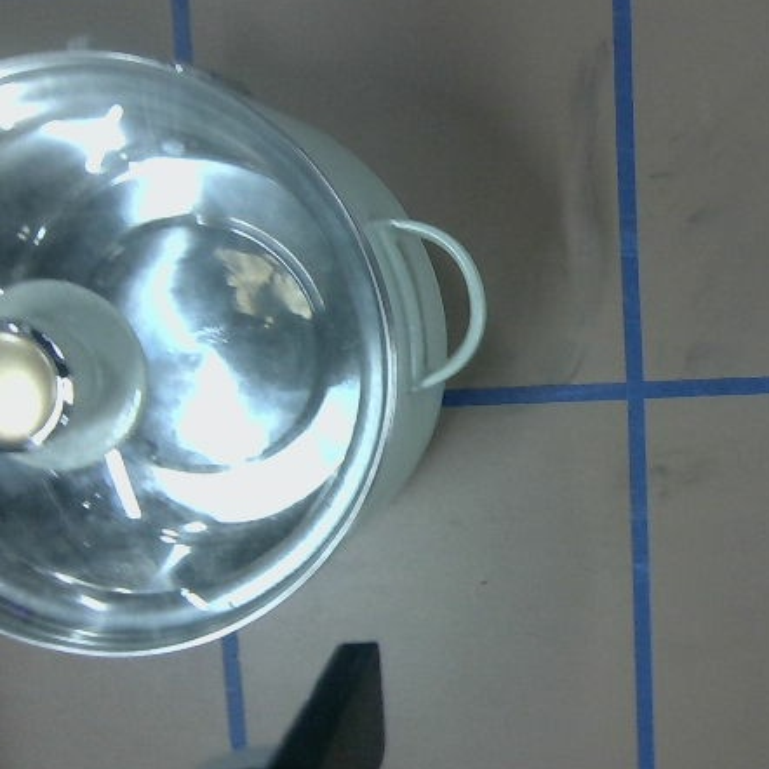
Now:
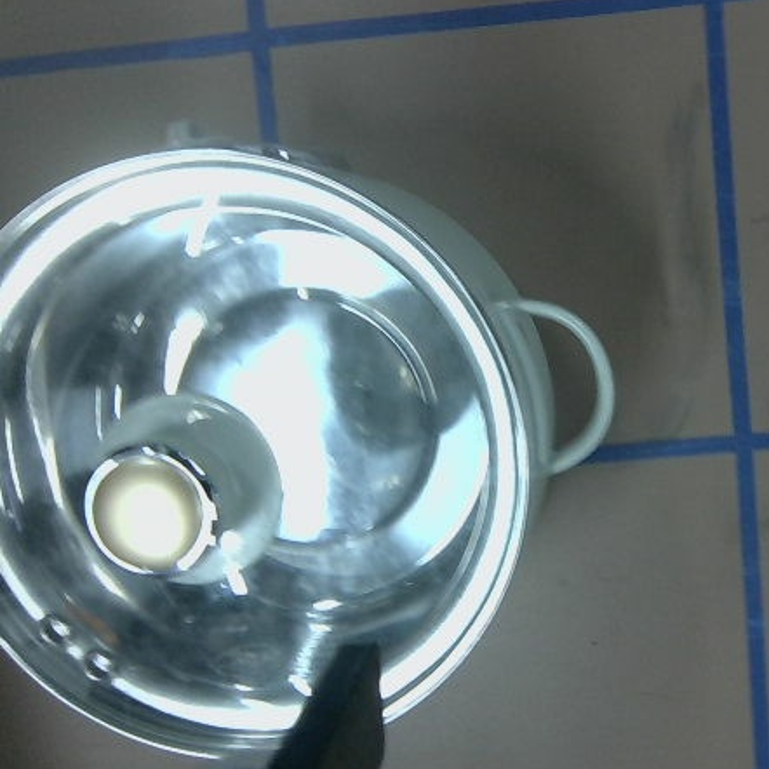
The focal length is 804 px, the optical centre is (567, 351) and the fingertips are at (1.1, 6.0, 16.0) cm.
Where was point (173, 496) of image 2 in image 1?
[32, 375]
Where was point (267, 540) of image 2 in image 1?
[126, 436]
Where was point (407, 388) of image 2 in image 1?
[300, 316]
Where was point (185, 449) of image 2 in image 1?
[50, 332]
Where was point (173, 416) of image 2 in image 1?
[45, 300]
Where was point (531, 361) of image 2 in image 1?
[409, 279]
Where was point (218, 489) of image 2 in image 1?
[77, 375]
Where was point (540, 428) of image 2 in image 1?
[413, 343]
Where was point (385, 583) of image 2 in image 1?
[263, 514]
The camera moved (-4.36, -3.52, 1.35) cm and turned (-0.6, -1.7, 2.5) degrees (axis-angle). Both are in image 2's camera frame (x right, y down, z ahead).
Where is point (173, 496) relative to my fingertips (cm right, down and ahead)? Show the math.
Same point in image 1: (32, 375)
Lens distortion: small
Corrected for the turn = (32, 375) rotated by (0.6, 1.7, -2.5) degrees = (67, 389)
Disparity in y = 389 - 496 = -107 px
Pixels from centre = 389 - 351 = 38 px
Depth = (focal length * move down - pixels from centre * move ahead) / disparity = (804 * (-3.52) - 38 * 1.35) / (-107) = (-2830.08 - 51.3) / (-107) = -2881.38 / (-107) = 26.9 cm
Right of the camera = (x - centre x) * depth / focal length = (173 - 567) * 26.9 / 804 = -13.2 cm
Down from the camera = (y - centre y) * depth / focal length = (496 - 351) * 26.9 / 804 = 4.9 cm
From the fingertips = (right, down, depth) - fingertips = (-13.2, 4.9, 26.9) - (1.1, 6.0, 16.0) = (-14.3, -1.1, 10.9) cm
Between the fingers? no
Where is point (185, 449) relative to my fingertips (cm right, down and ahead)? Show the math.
Same point in image 1: (50, 332)
Lens distortion: small
Corrected for the turn = (50, 332) rotated by (0.6, 1.7, -2.5) degrees = (83, 346)
Disparity in y = 346 - 449 = -103 px
Pixels from centre = 346 - 351 = -5 px
Depth = (focal length * move down - pixels from centre * move ahead) / disparity = (804 * (-3.52) - (-5) * 1.35) / (-103) = (-2830.08 - (-6.75)) / (-103) = -2823.33 / (-103) = 27.4 cm
Right of the camera = (x - centre x) * depth / focal length = (185 - 567) * 27.4 / 804 = -13.0 cm
Down from the camera = (y - centre y) * depth / focal length = (449 - 351) * 27.4 / 804 = 3.3 cm
From the fingertips = (right, down, depth) - fingertips = (-13.0, 3.3, 27.4) - (1.1, 6.0, 16.0) = (-14.1, -2.7, 11.4) cm
Between the fingers? no
